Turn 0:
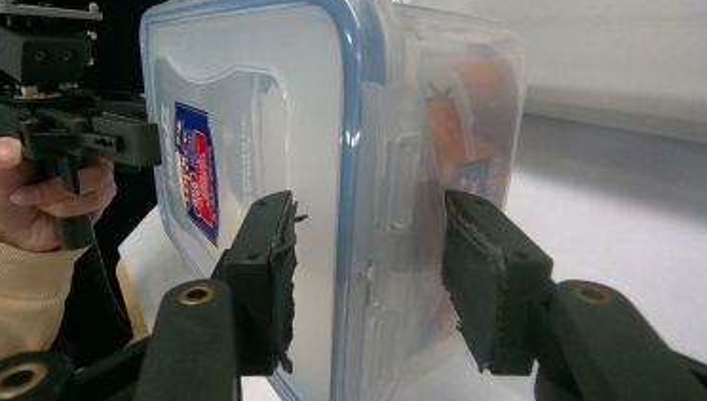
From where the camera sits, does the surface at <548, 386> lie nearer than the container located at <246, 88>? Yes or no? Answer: Yes.
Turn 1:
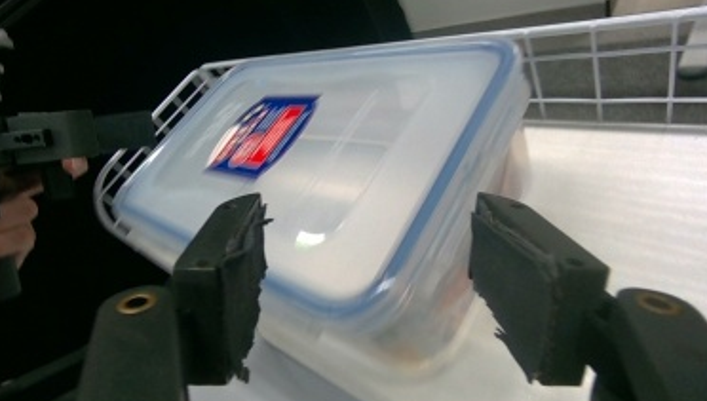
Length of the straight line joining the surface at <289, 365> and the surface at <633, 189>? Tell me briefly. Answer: Estimated: 0.369 meters.
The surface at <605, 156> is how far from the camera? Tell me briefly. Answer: 0.405 meters from the camera.
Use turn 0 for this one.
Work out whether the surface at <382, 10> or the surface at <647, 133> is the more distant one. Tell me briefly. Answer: The surface at <647, 133> is further.
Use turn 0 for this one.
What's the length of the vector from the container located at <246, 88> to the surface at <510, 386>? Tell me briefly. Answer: roughly 0.168 meters
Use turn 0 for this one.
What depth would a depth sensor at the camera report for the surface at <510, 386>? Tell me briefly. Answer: It's about 0.185 meters away.
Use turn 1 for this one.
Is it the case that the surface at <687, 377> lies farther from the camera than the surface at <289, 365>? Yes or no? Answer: No.
